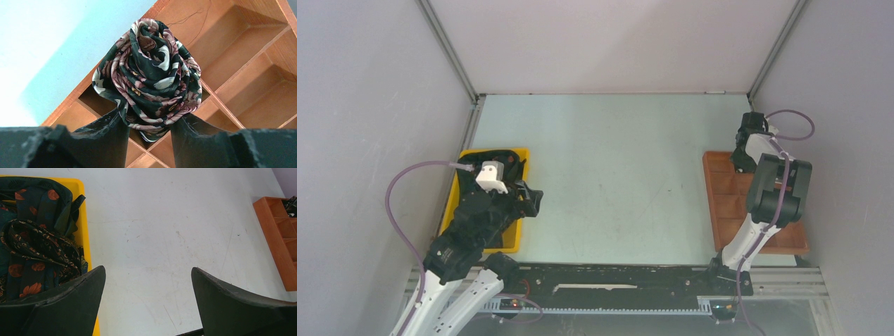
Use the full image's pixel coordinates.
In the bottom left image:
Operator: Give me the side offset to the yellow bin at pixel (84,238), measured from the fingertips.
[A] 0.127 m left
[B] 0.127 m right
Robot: A
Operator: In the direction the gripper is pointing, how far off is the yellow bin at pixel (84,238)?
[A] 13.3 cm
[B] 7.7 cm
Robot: A
